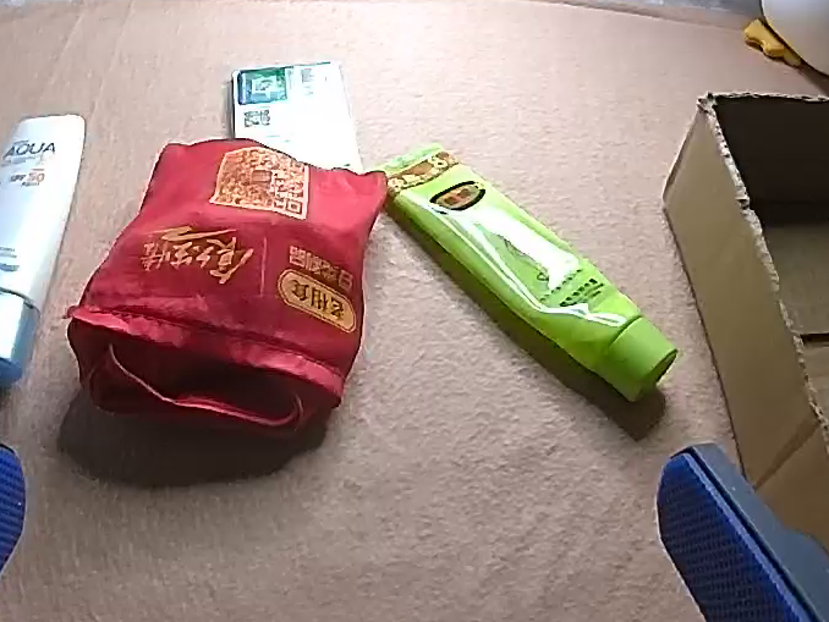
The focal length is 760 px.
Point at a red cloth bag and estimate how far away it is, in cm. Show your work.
Location: (231, 284)
Edge pixels: (102, 261), (364, 314)
Size in the image = sqrt((364 - 102)^2 + (314 - 261)^2) = 267 px
Physical size: about 9.8 cm
Distance = focal length * physical size / size in the image = 760 * 9.8 / 267 = 27.9 cm
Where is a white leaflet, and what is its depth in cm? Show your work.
Location: (298, 100)
Edge pixels: (229, 125), (351, 114)
Size in the image = sqrt((351 - 229)^2 + (125 - 114)^2) = 122 px
Physical size: about 6.0 cm
Distance = focal length * physical size / size in the image = 760 * 6.0 / 122 = 37.4 cm
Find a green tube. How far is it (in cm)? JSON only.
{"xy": [525, 265], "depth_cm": 29.9}
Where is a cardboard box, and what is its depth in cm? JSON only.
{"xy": [714, 186], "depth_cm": 27.6}
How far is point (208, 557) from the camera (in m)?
0.237
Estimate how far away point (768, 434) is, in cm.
23.0
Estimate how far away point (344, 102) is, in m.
0.373
